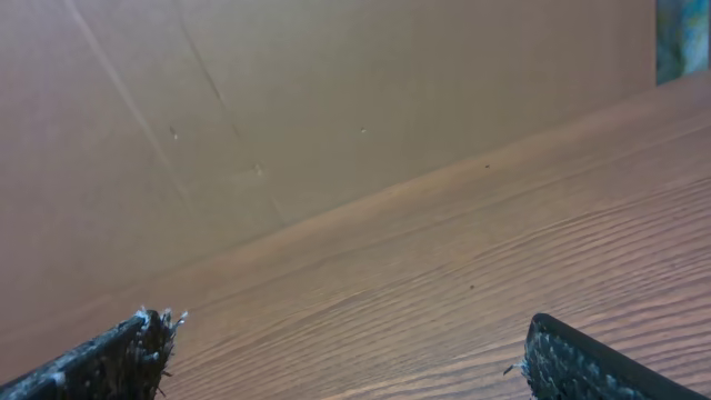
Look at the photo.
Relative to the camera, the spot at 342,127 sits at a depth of 59.7 centimeters.
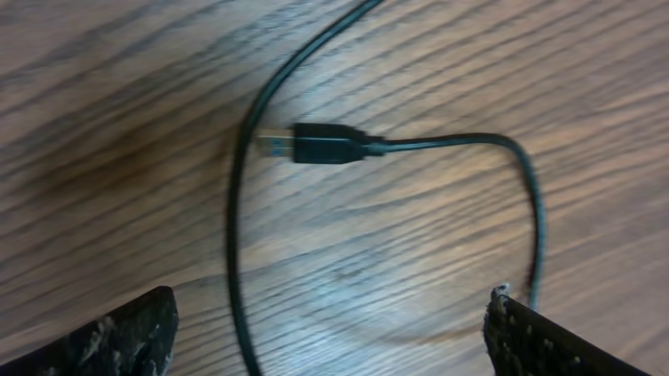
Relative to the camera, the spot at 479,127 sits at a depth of 15.7 centimeters.
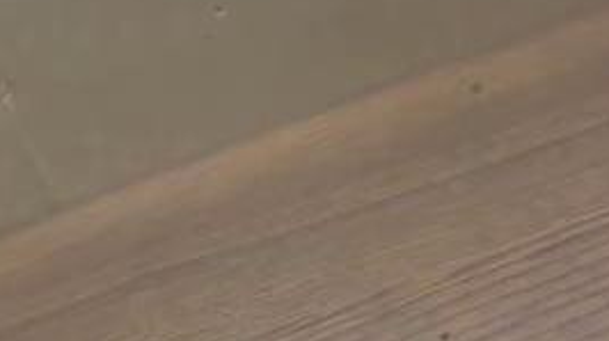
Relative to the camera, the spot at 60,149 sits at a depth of 61.9 centimeters.
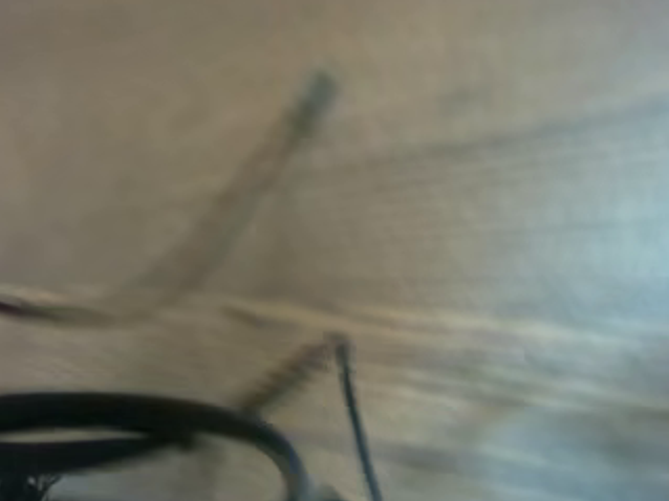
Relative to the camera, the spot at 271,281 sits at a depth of 41.6 centimeters.
